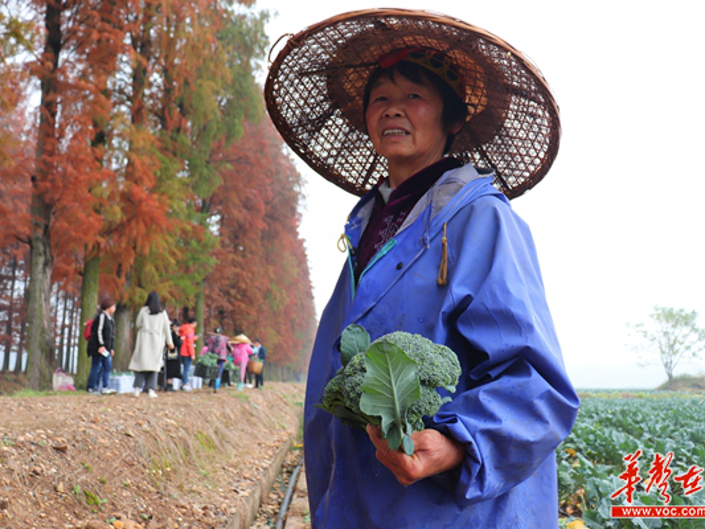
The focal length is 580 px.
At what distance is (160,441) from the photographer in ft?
18.7

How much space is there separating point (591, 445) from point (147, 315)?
772 cm

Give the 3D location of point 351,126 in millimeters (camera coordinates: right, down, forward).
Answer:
(-6, -595, 2496)

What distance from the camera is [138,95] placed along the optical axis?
12.8m

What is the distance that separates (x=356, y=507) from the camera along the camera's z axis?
1400 millimetres

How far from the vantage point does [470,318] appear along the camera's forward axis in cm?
127

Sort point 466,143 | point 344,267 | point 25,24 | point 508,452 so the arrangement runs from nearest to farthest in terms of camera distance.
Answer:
point 508,452 → point 344,267 → point 466,143 → point 25,24

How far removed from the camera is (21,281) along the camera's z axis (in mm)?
30558

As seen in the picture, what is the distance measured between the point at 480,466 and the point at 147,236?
11.3 metres

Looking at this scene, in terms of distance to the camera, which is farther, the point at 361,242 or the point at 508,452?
the point at 361,242

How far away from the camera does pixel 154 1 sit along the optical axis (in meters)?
11.7

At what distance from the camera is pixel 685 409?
16742 mm

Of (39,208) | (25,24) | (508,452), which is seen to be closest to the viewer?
(508,452)

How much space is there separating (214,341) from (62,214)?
6738mm

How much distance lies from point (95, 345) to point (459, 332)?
35.5ft

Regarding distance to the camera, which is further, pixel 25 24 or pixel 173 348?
pixel 173 348

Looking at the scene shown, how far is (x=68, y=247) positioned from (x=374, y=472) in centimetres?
1097

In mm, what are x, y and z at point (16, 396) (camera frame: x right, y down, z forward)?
(-4693, 1839, 8075)

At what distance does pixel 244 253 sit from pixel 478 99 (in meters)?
20.9

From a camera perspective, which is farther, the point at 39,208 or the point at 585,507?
the point at 39,208

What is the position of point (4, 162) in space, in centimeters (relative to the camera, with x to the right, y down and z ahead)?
(-524, -154, 870)

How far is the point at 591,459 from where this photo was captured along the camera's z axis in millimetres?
7862

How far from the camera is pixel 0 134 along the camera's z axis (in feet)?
28.8
